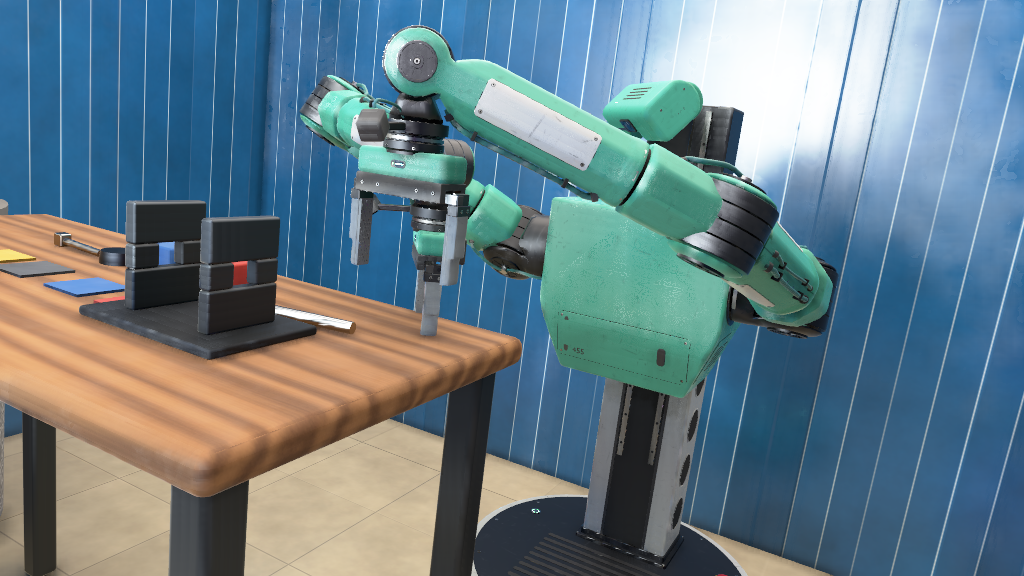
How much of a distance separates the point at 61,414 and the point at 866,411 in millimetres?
1862

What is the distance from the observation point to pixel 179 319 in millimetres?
848

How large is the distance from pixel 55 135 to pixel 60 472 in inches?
38.91

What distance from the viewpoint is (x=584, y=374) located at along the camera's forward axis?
7.533 feet

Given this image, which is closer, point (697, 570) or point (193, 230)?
point (193, 230)

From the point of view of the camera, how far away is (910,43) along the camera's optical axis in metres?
1.769

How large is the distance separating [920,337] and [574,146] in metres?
1.495

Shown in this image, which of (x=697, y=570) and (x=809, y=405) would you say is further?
(x=809, y=405)

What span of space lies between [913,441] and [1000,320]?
369 millimetres

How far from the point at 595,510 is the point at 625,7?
1417mm

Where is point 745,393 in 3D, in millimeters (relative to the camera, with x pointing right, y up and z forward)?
(666, -301, 2060)

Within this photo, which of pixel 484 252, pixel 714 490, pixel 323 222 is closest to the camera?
pixel 484 252

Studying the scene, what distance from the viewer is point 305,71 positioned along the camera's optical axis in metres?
2.705

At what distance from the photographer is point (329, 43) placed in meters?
2.635

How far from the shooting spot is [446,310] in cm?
252.3

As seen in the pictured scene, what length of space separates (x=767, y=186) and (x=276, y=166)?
1.848 meters

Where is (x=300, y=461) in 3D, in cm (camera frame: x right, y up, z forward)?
(-66.9, -54.9, 228.3)

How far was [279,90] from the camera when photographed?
2.779 metres

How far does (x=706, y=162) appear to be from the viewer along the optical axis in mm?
783

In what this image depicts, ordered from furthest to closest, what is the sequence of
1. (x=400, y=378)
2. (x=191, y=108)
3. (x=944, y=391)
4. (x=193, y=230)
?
(x=191, y=108), (x=944, y=391), (x=193, y=230), (x=400, y=378)

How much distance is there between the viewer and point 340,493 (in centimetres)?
211.7

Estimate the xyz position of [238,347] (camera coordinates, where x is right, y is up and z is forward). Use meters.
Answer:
(-0.298, -0.065, 0.787)

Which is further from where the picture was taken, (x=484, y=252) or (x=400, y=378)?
(x=484, y=252)
